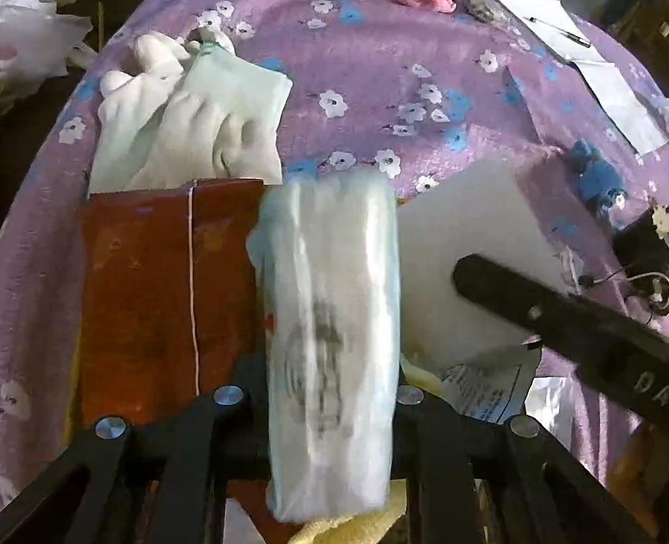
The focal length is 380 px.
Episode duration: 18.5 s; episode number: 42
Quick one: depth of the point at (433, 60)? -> 30.9 centimeters
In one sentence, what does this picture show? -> A black gripper is holding a white wrapped package over a cluttered surface covered in purple floral fabric.
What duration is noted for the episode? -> 18.5 s
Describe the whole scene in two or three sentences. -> A black gripper holds a white, plastic-wrapped package above a surface covered with purple floral cloth. Behind it are a reddish-brown item with a pale cord or line down it, white gloves and a flat whitish item. Papers with a pen and a small blue object lie farther back on the right.
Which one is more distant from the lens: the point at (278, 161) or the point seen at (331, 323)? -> The point at (278, 161)
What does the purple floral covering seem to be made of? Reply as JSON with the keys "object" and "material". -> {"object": "purple floral covering", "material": "fabric"}
